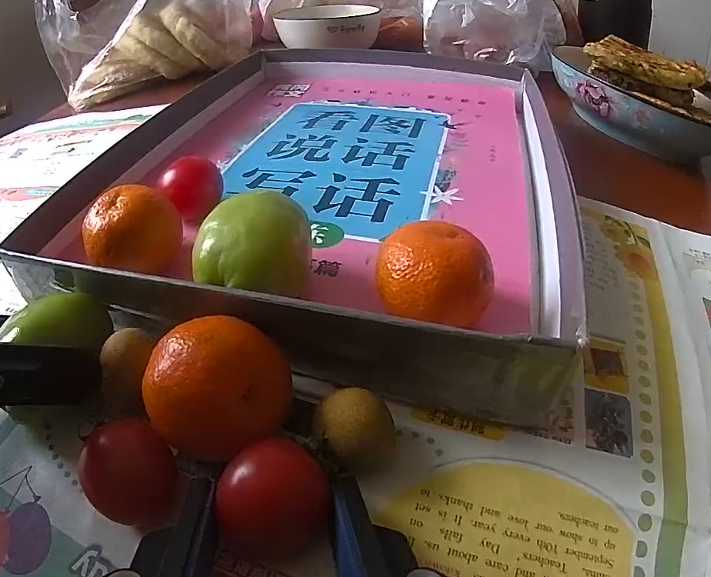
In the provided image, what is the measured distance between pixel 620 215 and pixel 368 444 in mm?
217

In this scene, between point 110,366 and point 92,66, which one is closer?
point 110,366

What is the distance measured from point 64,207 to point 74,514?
15.3 cm

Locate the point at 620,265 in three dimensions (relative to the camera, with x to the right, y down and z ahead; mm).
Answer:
(133, -16, 210)

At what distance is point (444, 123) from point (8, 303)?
287 mm

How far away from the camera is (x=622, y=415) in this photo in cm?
14.7

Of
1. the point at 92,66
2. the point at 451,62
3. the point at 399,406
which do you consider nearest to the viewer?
the point at 399,406

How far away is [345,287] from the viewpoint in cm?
17.9

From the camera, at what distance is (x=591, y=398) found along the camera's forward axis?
0.499 ft

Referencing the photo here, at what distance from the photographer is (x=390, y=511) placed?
4.81 inches

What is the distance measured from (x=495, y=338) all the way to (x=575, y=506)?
2.39 inches

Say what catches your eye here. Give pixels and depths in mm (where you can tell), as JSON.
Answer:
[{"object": "newspaper", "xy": [705, 448]}, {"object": "cherry tomato", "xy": [191, 187], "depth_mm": 203}, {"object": "shallow box", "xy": [551, 200], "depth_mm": 202}, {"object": "green apple", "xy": [253, 242], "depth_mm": 143}]

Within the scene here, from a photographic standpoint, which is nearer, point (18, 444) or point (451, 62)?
point (18, 444)

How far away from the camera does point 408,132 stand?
11.49 inches

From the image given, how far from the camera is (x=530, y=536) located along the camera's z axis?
0.12 m

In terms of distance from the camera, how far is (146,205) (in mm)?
169

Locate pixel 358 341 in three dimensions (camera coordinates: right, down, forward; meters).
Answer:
(0.001, 0.015, 0.132)

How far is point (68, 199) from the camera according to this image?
0.670ft
